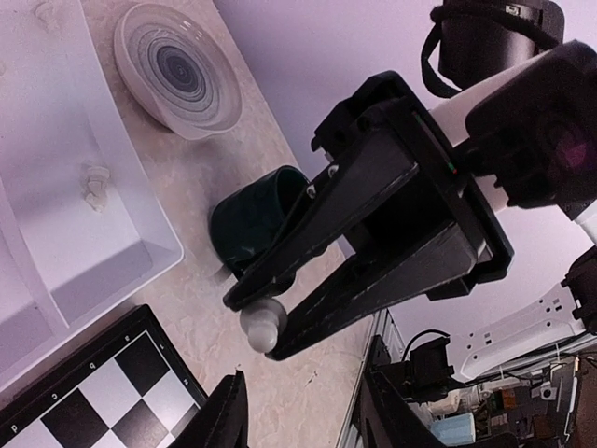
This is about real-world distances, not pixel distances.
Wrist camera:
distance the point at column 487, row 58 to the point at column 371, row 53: 42.2 centimeters
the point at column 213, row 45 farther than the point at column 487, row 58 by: 24.6 centimeters
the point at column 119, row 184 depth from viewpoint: 22.5 centimeters
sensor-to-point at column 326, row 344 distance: 42.3 centimeters
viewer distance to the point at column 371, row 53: 50.8 centimeters
